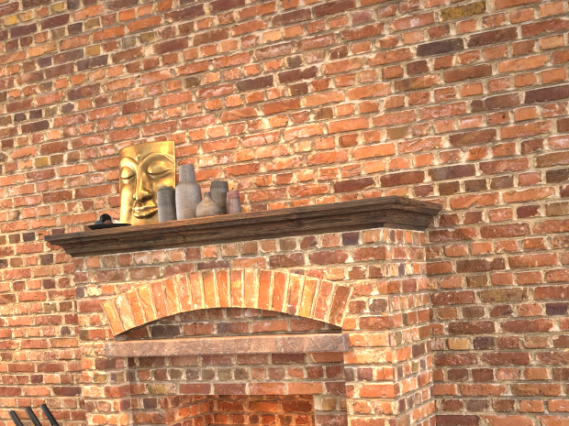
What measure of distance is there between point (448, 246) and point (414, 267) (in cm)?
24

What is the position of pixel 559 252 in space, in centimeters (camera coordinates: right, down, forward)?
(128, 18, 374)

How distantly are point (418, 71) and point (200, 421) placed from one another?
87.4 inches

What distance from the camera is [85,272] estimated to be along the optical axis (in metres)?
4.40

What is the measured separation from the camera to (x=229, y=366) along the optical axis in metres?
4.06

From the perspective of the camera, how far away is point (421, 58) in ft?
13.5

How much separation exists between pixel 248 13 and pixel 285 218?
143 centimetres

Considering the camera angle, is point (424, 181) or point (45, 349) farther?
point (45, 349)

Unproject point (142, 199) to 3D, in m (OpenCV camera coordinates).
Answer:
(-0.81, -0.07, 4.79)

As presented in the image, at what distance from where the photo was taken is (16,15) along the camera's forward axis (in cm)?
546

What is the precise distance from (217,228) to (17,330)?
2.13 m

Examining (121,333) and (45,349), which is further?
(45,349)

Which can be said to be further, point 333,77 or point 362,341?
point 333,77

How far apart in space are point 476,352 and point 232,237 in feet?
4.32

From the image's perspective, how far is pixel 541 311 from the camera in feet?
12.4

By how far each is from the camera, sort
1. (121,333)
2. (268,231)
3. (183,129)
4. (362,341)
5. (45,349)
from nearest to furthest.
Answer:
(362,341), (268,231), (121,333), (183,129), (45,349)

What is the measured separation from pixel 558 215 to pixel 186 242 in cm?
179

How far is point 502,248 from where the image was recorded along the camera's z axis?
387cm

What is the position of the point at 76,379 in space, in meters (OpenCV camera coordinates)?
(-1.31, 1.05, 5.13)

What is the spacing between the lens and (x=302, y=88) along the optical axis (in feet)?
14.6

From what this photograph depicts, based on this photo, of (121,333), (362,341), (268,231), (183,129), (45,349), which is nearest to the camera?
(362,341)

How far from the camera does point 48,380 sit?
17.2ft

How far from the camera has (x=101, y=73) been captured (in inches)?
201
